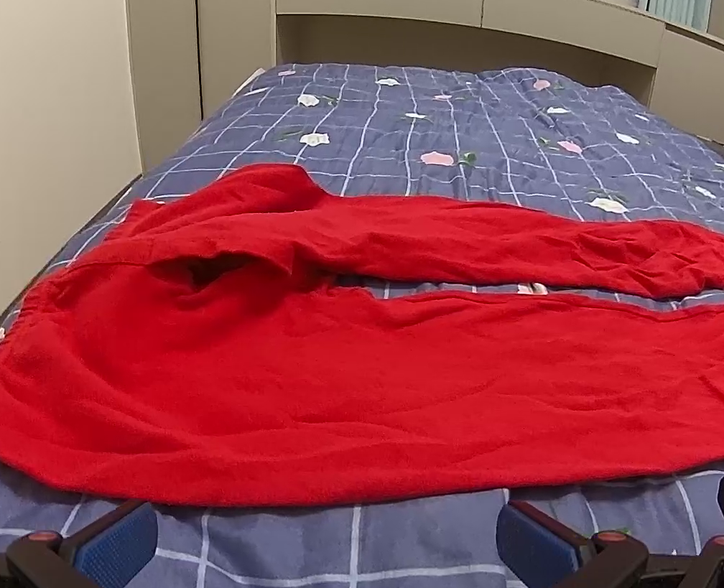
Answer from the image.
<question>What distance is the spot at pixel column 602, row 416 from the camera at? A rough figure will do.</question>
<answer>I'd say 28 centimeters.</answer>
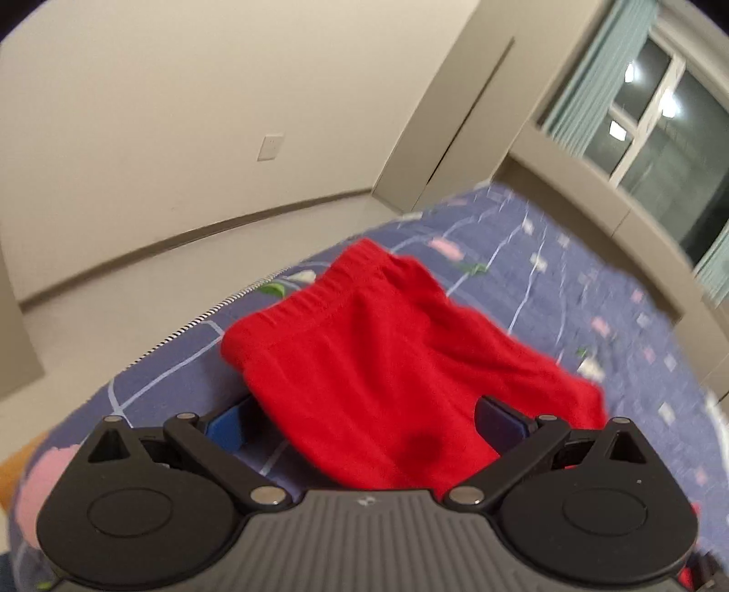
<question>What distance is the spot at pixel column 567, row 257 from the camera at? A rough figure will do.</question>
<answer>I'd say 76 centimeters.</answer>
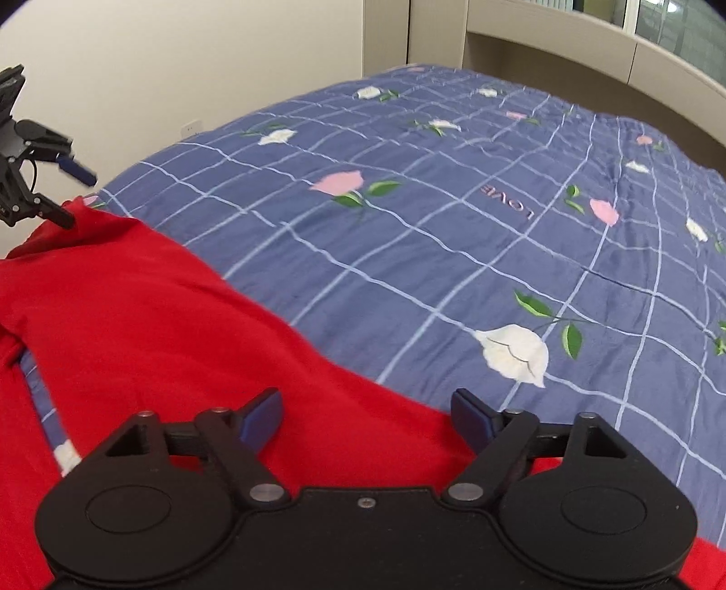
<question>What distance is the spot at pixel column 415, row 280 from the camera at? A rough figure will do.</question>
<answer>I'd say 23 centimeters.</answer>
